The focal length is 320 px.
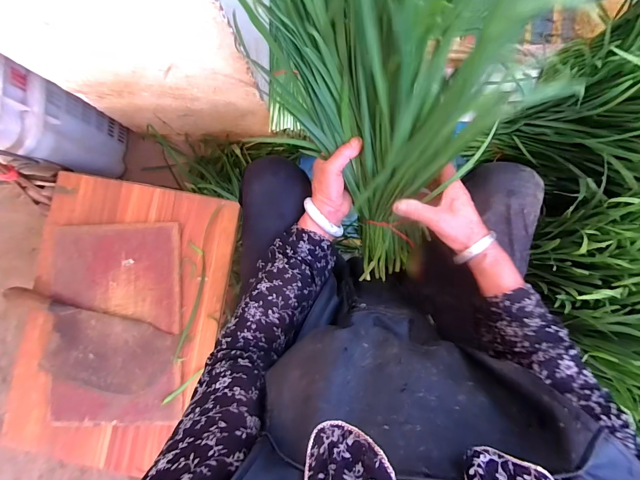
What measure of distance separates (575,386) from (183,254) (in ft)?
2.015

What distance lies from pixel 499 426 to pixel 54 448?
31.89 inches

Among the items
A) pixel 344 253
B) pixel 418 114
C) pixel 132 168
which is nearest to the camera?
pixel 418 114

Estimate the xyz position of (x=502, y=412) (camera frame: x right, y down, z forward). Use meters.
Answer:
(0.160, 0.151, 0.292)

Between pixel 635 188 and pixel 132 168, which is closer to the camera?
pixel 635 188

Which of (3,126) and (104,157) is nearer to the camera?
(3,126)

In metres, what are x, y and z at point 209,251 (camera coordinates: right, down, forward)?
(-0.222, 0.023, 0.627)

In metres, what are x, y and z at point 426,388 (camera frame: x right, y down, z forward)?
(0.093, 0.131, 0.290)

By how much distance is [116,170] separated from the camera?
38.39 inches

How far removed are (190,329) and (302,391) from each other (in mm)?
392

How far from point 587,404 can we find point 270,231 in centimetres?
38.5

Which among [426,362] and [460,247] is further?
[460,247]

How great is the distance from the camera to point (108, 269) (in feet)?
2.043

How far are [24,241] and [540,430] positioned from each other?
1.310 meters

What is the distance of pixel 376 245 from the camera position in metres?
0.509

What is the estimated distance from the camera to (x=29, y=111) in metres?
0.610

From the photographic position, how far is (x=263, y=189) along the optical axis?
43.3cm

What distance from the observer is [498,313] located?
0.374 m

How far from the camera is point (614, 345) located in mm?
478

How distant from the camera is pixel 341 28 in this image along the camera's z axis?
0.347 meters

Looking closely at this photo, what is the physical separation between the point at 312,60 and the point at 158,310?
0.523 m

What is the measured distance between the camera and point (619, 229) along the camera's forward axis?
0.464 metres

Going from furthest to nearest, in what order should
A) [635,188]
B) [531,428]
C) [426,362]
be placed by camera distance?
1. [635,188]
2. [426,362]
3. [531,428]
